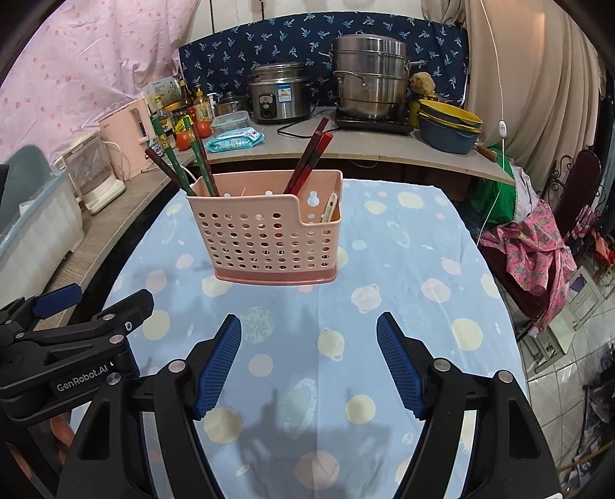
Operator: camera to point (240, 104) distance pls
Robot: Approx. 92.2 cm
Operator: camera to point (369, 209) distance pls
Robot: Approx. 45.9 cm
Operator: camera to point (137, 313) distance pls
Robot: Approx. 11.0 cm
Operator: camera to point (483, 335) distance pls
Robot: Approx. 26.2 cm
